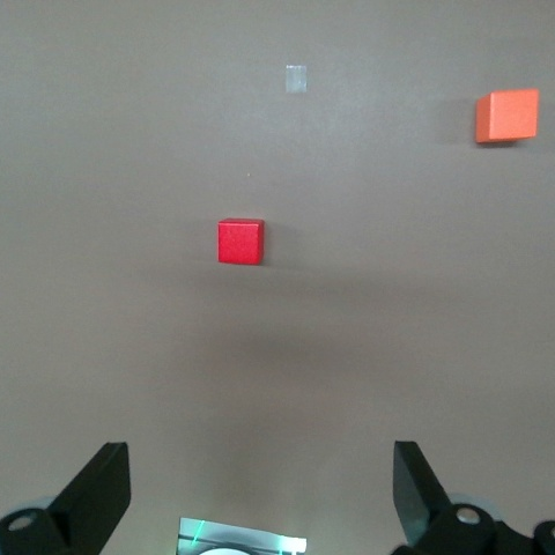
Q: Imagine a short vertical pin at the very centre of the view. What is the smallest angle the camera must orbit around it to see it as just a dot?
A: 15°
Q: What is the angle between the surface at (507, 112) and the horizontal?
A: 1°
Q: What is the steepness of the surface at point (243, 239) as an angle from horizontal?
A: 2°
